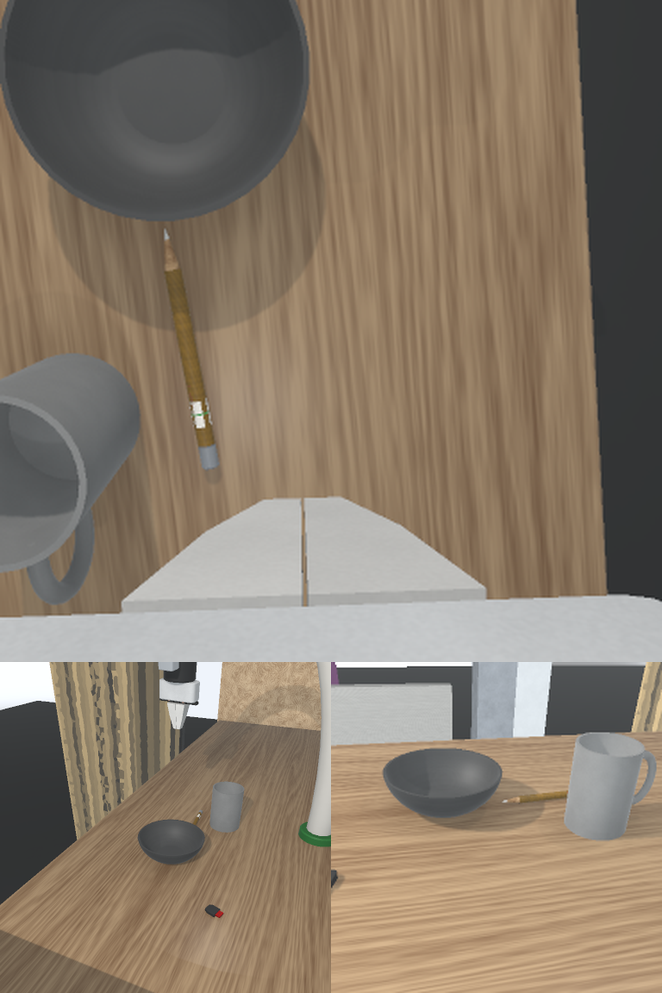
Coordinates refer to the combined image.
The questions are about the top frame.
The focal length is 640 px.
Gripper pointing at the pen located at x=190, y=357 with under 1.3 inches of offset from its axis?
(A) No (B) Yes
A
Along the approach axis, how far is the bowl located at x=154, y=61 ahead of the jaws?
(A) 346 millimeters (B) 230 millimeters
B
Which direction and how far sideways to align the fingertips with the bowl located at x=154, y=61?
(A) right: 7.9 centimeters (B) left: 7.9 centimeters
B
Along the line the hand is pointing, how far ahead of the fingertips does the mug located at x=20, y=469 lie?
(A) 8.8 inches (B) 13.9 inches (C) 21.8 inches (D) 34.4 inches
A
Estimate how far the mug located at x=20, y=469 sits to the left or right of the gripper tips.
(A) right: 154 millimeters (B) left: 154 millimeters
B
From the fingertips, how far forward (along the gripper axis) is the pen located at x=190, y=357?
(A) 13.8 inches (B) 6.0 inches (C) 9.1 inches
C
